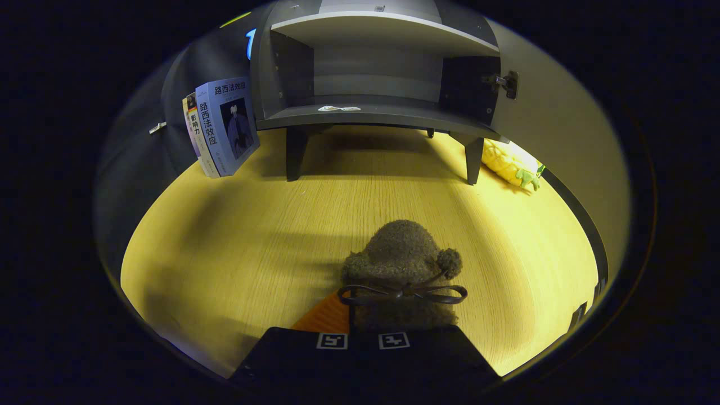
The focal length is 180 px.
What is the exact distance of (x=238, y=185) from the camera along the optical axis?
0.28m

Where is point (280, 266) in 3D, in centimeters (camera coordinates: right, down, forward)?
(-8.2, 6.4, 16.1)

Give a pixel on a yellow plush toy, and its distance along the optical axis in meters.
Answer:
(512,163), 0.281 meters

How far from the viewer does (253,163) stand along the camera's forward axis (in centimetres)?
34.0

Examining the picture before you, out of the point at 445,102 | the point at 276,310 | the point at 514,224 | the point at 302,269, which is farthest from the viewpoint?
the point at 445,102

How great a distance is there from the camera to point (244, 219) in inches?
8.38

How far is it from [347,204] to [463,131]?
19.8cm

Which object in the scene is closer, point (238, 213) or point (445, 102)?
point (238, 213)

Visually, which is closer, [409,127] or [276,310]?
[276,310]

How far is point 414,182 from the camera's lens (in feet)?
0.89

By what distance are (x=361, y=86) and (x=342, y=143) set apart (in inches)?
8.06

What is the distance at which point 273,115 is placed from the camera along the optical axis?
0.688 ft

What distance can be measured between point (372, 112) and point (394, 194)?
129 mm

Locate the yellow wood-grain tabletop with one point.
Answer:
(236, 236)

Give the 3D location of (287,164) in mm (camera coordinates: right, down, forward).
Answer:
(-125, -84, 273)

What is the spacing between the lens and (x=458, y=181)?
0.922 ft

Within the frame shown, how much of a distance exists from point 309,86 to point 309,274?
0.46 m

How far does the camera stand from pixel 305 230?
19.8 centimetres

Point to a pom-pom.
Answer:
[449,262]

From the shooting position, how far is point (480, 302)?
127 mm
